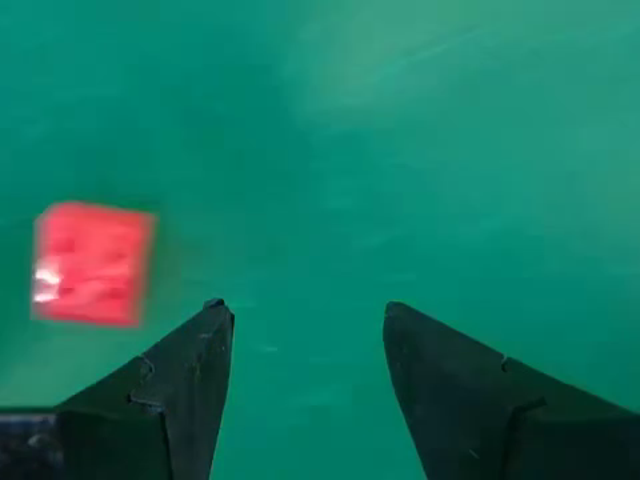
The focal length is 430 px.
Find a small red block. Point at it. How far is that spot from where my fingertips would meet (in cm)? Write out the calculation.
Where the fingertips would meet: at (310, 319), depth ≈ 11.0 cm
Small red block: at (94, 262), depth ≈ 16.3 cm
Ahead = object depth − fingertip depth = 16.3 − 11.0 = 5.3 cm
Right of the fingertips ≈ -7.7 cm
Down from the fingertips ≈ -1.2 cm
Distance = √(ahead² + right² + down²) = √(5.3² + (-7.7)² + (-1.2)²) = 9.4 cm
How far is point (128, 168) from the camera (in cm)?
16.7
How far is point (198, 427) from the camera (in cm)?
7.5
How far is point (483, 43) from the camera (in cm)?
17.7
